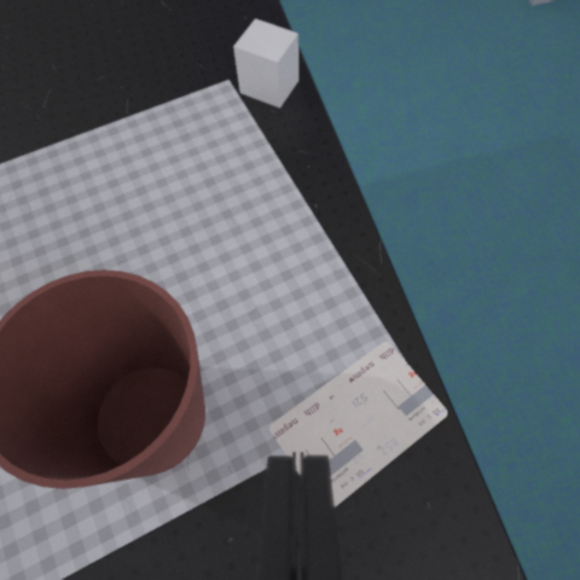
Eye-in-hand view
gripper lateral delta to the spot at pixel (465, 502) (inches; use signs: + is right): +3
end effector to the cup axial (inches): 6
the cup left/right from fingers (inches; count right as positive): -4
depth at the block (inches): 14
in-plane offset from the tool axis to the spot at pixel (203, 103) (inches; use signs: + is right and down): (-3, -4)
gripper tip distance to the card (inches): 8
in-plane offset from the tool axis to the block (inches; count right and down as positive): (-1, -5)
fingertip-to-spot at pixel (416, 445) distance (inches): 8
